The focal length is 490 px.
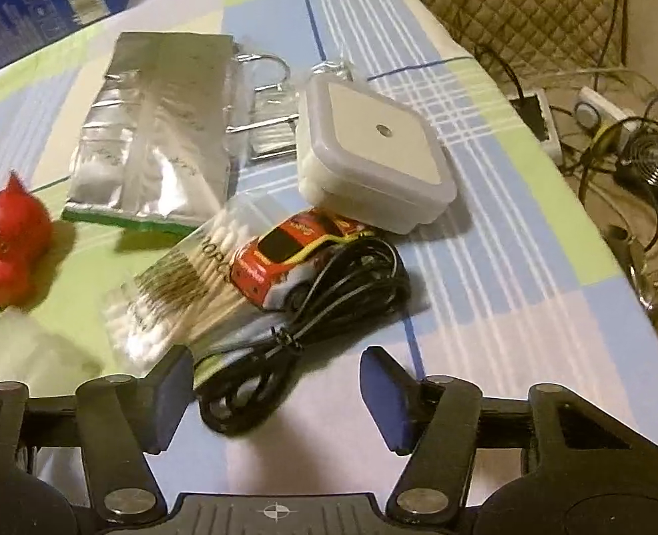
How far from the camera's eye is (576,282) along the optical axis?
0.188 metres

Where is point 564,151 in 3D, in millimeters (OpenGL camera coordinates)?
(336, 158, -638)

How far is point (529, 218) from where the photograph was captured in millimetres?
211

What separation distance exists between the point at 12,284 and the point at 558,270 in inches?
10.54

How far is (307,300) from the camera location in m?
0.184

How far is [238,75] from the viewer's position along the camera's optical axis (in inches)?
12.57

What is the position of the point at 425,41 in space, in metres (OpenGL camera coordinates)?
(0.068, 0.151, -0.310)

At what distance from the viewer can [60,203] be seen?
29.3cm

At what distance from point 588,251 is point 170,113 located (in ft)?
0.728

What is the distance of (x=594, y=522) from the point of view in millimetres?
52

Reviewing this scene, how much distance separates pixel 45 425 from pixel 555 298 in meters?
0.179

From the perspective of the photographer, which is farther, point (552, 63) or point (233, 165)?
point (552, 63)

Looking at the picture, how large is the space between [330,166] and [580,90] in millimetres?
625

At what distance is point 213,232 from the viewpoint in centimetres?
21.9

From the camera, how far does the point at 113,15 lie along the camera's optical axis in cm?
46.5

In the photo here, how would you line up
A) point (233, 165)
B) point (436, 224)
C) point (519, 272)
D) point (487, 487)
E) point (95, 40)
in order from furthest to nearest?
point (95, 40) → point (233, 165) → point (436, 224) → point (519, 272) → point (487, 487)

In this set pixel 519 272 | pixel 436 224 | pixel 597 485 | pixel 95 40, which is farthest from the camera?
pixel 95 40

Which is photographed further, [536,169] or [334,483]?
[536,169]

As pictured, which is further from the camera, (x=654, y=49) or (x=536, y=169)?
(x=654, y=49)

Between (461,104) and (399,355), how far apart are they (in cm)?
15.4

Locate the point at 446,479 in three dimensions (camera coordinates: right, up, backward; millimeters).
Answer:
(17, -30, -66)

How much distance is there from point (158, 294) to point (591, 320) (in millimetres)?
176

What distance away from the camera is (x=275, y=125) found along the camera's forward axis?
0.927ft
